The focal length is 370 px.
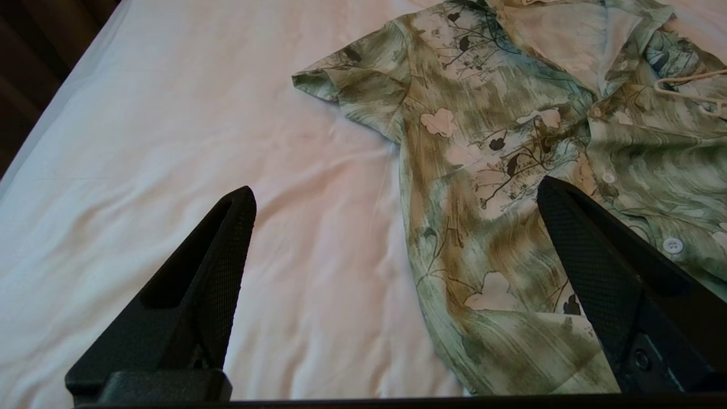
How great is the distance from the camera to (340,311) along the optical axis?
29.9 cm

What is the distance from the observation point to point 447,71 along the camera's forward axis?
0.47 metres

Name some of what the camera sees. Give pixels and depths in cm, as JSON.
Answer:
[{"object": "shirt", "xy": [512, 147], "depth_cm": 37.8}]

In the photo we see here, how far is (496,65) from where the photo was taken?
1.587 feet

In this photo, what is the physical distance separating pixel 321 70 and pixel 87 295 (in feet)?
1.02

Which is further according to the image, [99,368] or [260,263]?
[260,263]

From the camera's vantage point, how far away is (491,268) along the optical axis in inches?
12.01

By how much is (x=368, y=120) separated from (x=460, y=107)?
0.12 meters

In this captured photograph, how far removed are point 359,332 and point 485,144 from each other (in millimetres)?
237

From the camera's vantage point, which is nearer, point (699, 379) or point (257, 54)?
point (699, 379)

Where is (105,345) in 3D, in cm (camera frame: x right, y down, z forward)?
(-4.8, 2.6, 6.9)

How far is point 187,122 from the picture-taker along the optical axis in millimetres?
400

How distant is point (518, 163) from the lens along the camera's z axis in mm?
367

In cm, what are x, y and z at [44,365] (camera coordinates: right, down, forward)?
(-22.9, 11.3, 26.5)

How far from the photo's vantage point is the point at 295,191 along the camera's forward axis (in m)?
0.36

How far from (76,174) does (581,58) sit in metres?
0.60

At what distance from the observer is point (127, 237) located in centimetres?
32.2
